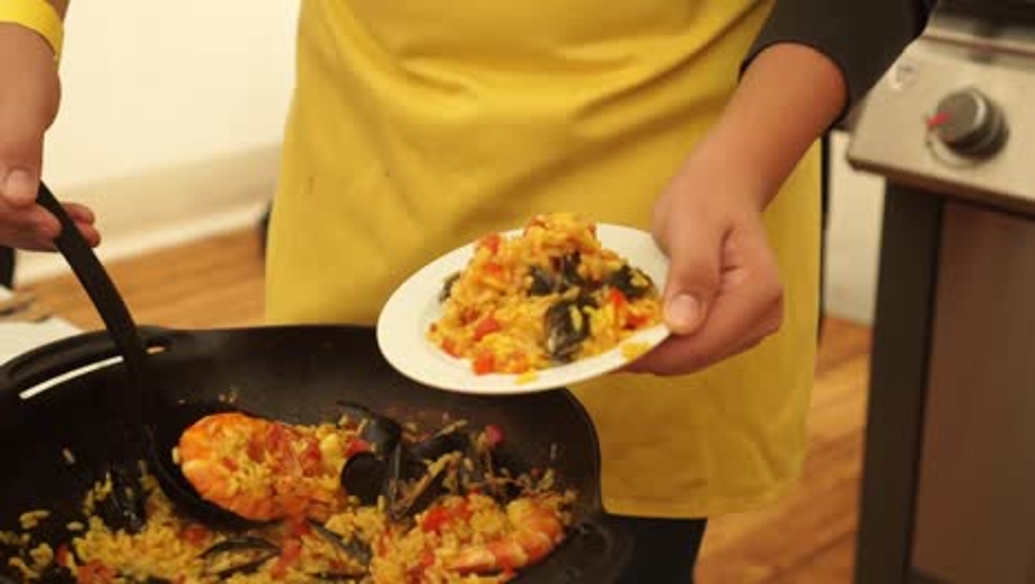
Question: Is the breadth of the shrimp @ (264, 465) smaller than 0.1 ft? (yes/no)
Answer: No

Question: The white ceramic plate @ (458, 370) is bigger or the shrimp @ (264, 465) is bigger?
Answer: The white ceramic plate

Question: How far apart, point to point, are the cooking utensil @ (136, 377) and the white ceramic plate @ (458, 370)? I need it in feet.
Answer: Around 0.8 ft

